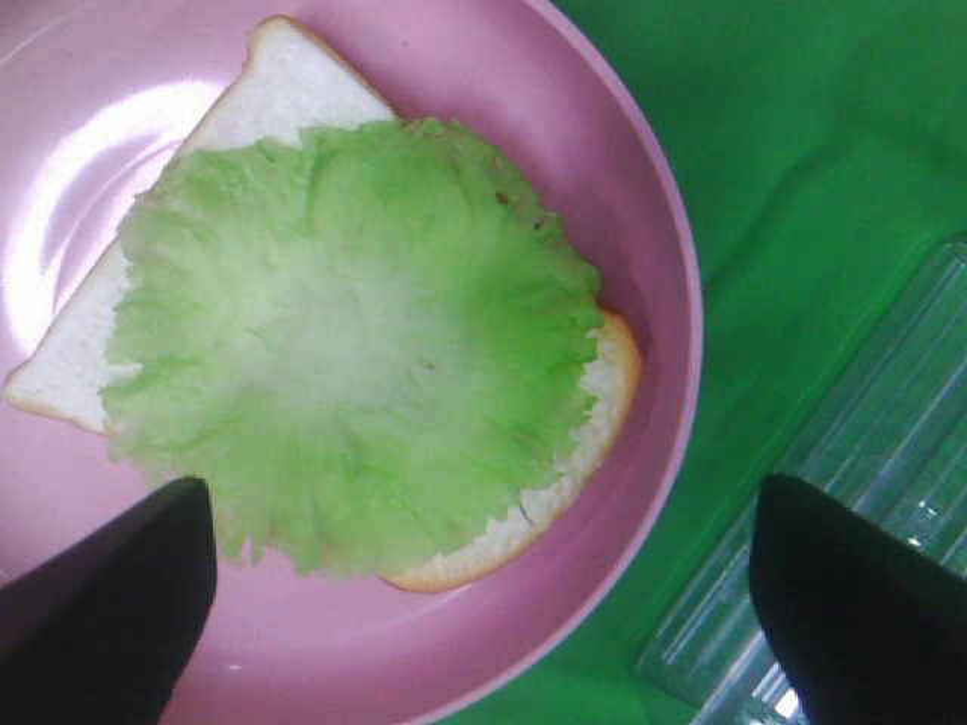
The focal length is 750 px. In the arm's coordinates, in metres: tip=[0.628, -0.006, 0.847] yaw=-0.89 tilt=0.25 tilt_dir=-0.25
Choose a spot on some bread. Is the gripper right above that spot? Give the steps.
Bread: at (293, 86)
Where the gripper would land: (422, 405)
Error right in the picture ~ -0.027 m
Error up in the picture ~ 0.073 m
Picture right, in the arm's axes = (cos(yaw), sin(yaw)) = (cos(-0.89), sin(-0.89)) = (0.629, -0.777)
Picture up, in the arm's axes = (-sin(yaw), cos(yaw)) = (0.777, 0.629)
Move = error right * picture right + error up * picture up = -0.027 * (0.629, -0.777) + 0.073 * (0.777, 0.629) = (0.040, 0.067) m
Target = tip + move = (0.628, -0.006) + (0.040, 0.067) = (0.668, 0.061) m
Distance to move = sqrt(0.040**2 + 0.067**2) = 0.078 m
Lined up (within 0.02 m)? 0.078 >= 0.02, so no
